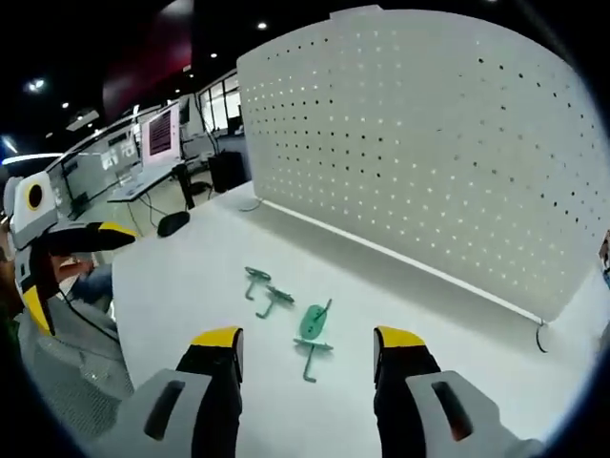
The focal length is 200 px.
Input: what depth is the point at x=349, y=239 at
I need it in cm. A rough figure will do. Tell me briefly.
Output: From where the picture was taken, the point at x=349, y=239 is about 36 cm away.
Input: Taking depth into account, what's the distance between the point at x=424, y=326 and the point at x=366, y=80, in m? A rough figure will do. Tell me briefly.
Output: distance from the point at x=424, y=326 to the point at x=366, y=80 is roughly 0.32 m
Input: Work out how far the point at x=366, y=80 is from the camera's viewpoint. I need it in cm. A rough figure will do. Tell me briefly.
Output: In this image, the depth of the point at x=366, y=80 is roughly 19 cm.
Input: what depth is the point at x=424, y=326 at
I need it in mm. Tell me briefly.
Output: In camera coordinates, the point at x=424, y=326 has a depth of 202 mm.
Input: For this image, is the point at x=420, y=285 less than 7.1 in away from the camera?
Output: no
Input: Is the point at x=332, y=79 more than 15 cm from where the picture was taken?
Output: yes
